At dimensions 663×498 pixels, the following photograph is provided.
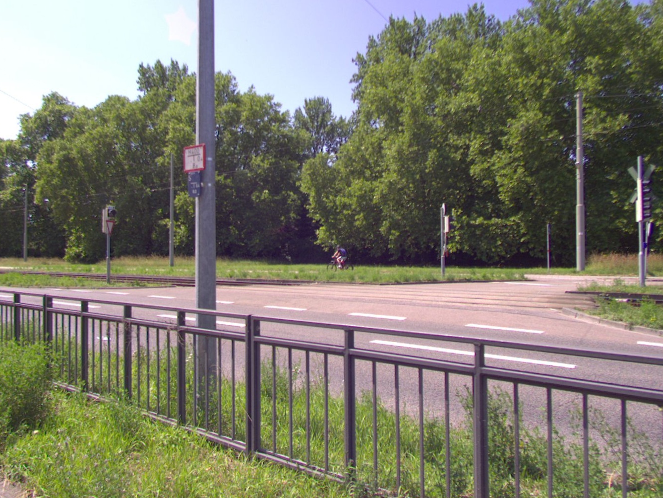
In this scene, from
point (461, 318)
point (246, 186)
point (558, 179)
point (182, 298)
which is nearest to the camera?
point (461, 318)

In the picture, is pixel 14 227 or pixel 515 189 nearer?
pixel 515 189

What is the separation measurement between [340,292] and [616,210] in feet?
87.5

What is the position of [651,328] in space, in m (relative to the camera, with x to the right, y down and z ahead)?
(6.01, 1.45, 9.97)

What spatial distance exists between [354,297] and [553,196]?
2525 cm

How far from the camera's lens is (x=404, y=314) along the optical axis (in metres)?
12.1

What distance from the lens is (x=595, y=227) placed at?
3647cm

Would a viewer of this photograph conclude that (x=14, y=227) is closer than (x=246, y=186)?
No

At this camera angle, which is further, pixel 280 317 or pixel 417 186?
pixel 417 186

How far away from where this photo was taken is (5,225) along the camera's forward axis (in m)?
67.1

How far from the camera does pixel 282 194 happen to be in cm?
5486

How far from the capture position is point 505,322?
1094cm

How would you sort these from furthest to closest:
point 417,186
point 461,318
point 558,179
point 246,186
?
point 246,186 → point 417,186 → point 558,179 → point 461,318

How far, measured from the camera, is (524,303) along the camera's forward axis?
14.1 m

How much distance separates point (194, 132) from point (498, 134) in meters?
40.0

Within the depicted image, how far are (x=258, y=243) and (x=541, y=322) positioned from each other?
4481 cm

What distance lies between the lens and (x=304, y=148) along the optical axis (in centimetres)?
6889

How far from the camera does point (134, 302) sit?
15.7m

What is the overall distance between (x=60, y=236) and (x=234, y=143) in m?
30.7

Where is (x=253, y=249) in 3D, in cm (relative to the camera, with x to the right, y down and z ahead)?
(-1033, -3, 6459)

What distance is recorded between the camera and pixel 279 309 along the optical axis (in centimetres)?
1348

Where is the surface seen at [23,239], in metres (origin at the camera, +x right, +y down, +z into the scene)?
(-38.62, -1.18, 58.86)

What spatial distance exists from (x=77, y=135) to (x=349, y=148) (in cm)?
3772
